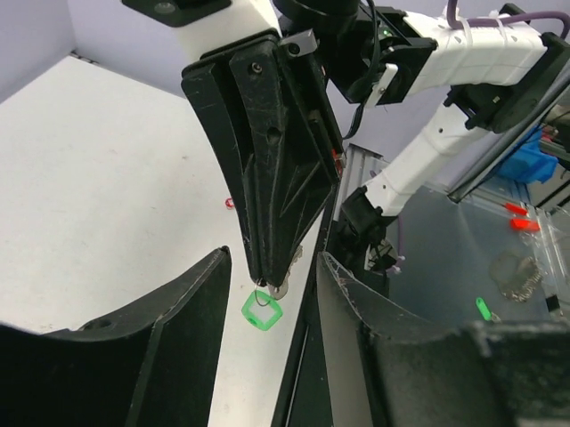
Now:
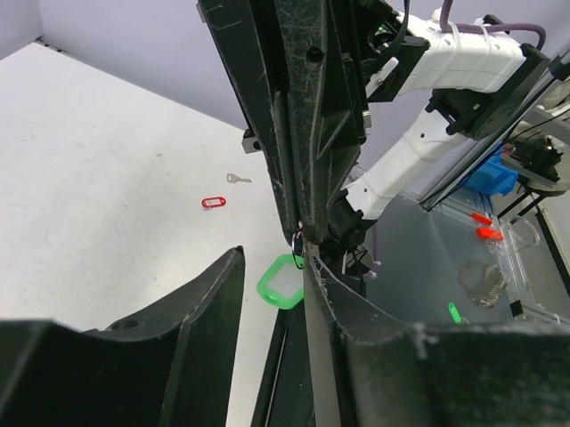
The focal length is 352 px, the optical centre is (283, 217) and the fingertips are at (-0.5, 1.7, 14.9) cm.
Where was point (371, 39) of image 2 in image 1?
[365, 55]
